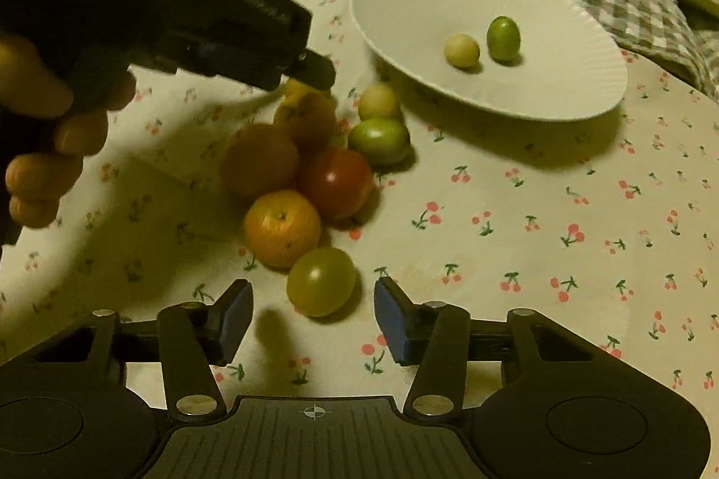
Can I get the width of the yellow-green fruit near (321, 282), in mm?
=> Roughly 32 mm
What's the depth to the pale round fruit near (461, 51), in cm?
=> Roughly 25.2 cm
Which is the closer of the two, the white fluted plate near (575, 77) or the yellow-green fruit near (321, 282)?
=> The yellow-green fruit
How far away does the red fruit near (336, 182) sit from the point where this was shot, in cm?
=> Roughly 18.9 cm
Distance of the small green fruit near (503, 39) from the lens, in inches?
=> Roughly 10.0 in
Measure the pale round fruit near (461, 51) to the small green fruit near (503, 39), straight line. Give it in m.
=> Roughly 0.038 m
